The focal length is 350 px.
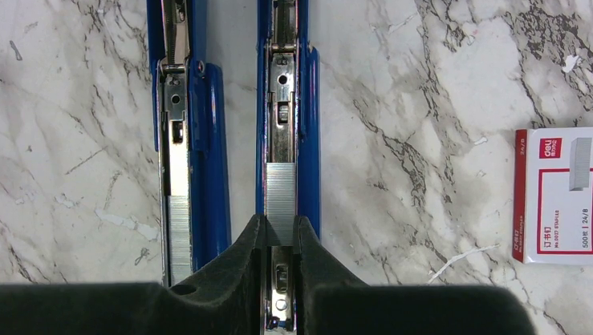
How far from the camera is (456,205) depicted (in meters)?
0.185

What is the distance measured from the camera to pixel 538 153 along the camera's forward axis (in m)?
0.169

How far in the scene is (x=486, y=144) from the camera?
0.595 ft

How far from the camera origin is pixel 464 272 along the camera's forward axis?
0.186 metres

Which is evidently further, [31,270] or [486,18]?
[31,270]

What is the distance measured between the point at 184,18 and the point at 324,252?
134 millimetres

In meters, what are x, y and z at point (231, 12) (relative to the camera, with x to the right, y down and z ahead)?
(-0.035, -0.084, 0.191)

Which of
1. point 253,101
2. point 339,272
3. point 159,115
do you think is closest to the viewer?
point 339,272

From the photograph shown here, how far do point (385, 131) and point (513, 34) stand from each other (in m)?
0.080

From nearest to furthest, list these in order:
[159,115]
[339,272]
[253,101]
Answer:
[339,272]
[159,115]
[253,101]

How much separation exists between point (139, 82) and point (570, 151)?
0.228 metres

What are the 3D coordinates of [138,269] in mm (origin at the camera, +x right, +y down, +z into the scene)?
(-94, 61, 205)

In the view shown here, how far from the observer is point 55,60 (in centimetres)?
20.2

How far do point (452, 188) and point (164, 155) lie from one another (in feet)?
0.492

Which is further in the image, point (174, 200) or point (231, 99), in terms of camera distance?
point (231, 99)

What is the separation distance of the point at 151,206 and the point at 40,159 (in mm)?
75

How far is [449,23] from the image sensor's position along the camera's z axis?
18.0 cm

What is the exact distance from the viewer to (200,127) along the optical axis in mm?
175

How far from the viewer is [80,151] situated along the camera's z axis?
0.204 metres

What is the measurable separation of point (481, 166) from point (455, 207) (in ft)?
0.084

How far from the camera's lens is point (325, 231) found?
0.192 metres

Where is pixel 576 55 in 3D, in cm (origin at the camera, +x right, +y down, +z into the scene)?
(14.1, -5.6, 17.5)

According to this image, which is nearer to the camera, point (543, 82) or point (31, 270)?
point (543, 82)
